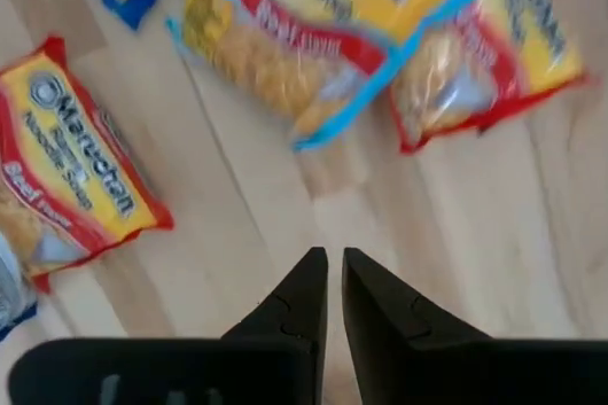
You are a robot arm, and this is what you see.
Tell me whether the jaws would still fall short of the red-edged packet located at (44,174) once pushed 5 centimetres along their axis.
yes
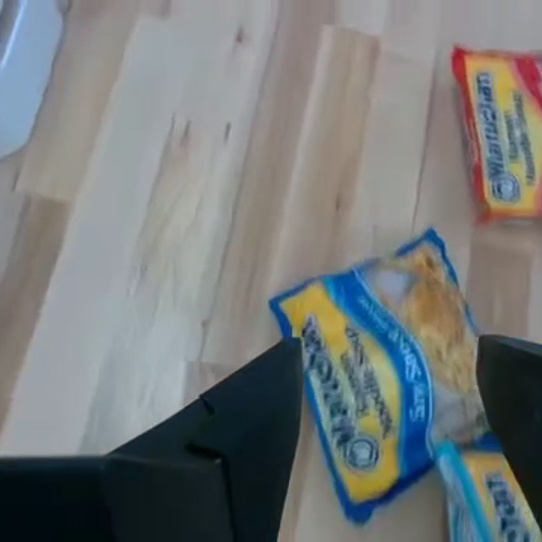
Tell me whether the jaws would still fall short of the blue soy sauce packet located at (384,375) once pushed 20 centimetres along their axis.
no
